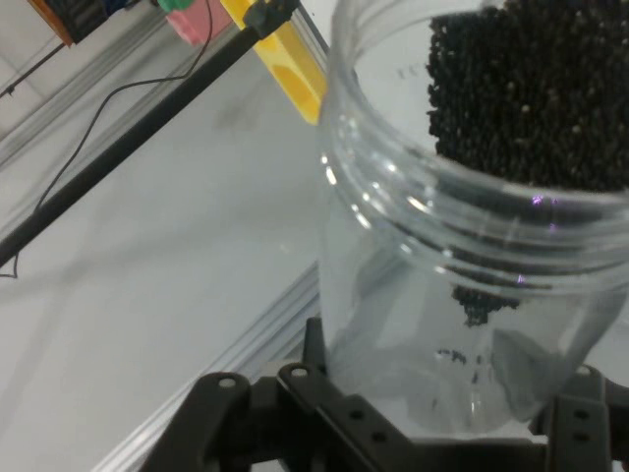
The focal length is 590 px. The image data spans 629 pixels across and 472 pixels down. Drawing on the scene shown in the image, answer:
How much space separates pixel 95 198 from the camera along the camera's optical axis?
1.88m

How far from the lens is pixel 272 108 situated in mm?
1668

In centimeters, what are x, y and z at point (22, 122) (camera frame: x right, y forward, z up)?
(-176.9, 363.1, 68.4)

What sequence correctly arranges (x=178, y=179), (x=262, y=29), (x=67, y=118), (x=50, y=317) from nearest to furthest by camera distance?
(x=262, y=29) → (x=50, y=317) → (x=178, y=179) → (x=67, y=118)

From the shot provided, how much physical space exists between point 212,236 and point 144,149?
2.372 ft

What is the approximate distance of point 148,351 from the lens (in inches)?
46.73

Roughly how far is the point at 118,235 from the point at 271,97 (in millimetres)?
578

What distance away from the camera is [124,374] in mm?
1175

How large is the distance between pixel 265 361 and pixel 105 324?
546mm

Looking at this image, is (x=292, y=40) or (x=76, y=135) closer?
(x=292, y=40)

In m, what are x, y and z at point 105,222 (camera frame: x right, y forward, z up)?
(-0.600, 1.716, 0.036)

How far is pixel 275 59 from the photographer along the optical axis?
3.016 ft

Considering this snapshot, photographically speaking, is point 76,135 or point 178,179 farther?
point 76,135

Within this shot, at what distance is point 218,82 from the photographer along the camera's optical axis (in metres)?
2.03

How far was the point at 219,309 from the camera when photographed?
45.84 inches

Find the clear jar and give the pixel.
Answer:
[462, 286]

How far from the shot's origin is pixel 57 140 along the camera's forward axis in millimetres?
2961

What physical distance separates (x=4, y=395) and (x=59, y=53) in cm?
290.8
